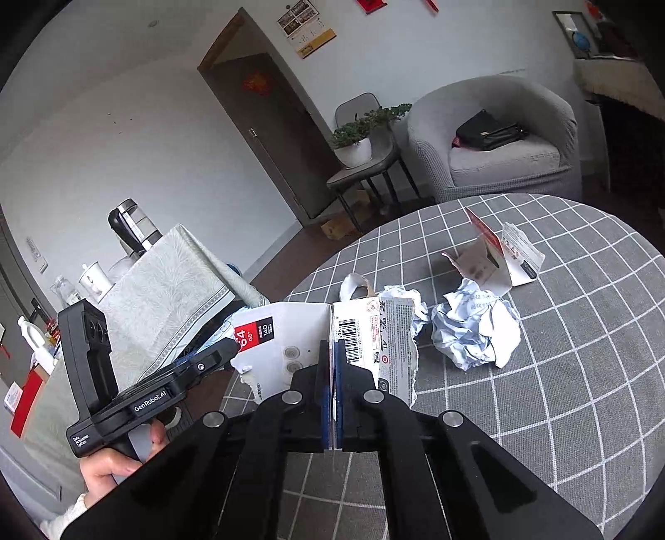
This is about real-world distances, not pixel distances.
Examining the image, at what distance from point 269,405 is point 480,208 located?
1.075 ft

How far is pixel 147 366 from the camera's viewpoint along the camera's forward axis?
0.562 m

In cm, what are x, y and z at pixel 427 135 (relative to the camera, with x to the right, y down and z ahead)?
(35.7, -53.8, 79.0)

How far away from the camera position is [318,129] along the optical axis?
2597 millimetres

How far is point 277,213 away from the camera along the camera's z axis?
2.367 meters

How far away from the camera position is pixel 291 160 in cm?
240.9

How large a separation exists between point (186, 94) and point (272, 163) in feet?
3.798

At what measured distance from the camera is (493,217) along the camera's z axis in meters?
0.255

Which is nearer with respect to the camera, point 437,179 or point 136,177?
point 437,179

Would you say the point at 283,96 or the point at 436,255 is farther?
the point at 283,96

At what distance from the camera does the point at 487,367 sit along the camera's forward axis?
14.1 cm

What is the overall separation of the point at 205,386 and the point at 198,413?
0.194 metres

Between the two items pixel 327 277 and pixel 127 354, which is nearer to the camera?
pixel 327 277

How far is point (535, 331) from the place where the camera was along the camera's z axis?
135mm

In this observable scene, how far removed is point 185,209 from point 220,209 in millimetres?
322

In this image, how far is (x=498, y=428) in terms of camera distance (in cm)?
10.7

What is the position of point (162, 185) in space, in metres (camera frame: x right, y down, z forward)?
(-1.324, -0.737, 1.581)

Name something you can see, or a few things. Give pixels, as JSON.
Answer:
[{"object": "torn card package", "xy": [332, 341]}]
